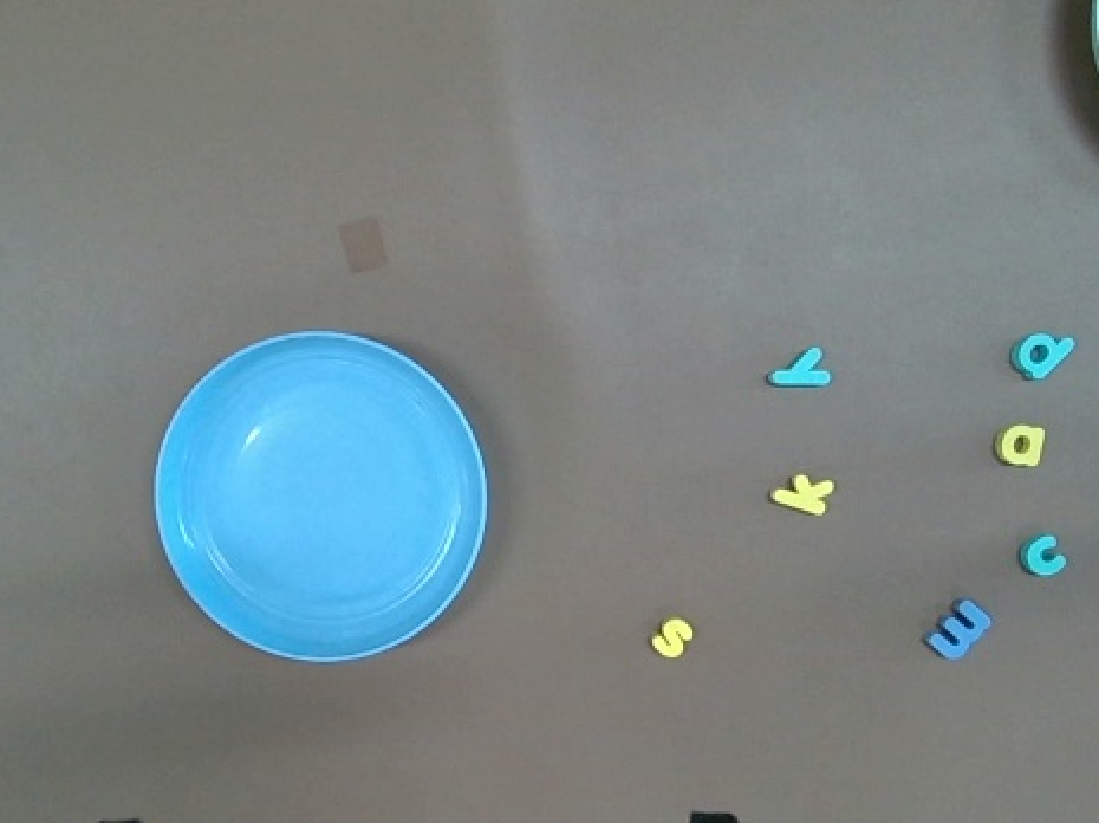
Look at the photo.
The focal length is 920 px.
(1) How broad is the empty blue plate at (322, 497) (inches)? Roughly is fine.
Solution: 8 in
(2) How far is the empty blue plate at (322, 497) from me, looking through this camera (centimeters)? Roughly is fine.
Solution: 56 cm
